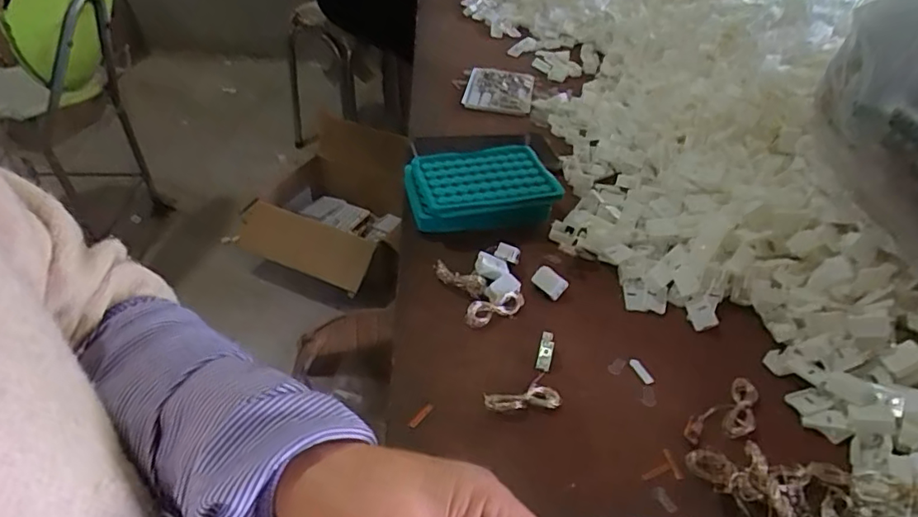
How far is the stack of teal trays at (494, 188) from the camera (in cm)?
56.4
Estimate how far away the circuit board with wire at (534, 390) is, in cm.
40.3
